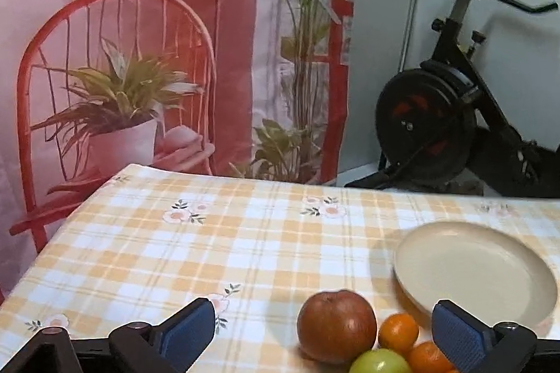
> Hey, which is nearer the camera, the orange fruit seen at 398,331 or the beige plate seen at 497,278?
The orange fruit sits closer.
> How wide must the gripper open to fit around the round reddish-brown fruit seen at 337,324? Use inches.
My estimate is 2.5in.
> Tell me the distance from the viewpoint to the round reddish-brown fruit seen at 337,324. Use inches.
About 11.6in.
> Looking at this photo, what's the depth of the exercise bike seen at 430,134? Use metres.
Roughly 1.465m.
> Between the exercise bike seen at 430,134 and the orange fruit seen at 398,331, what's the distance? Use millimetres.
Around 1262mm, point to point.
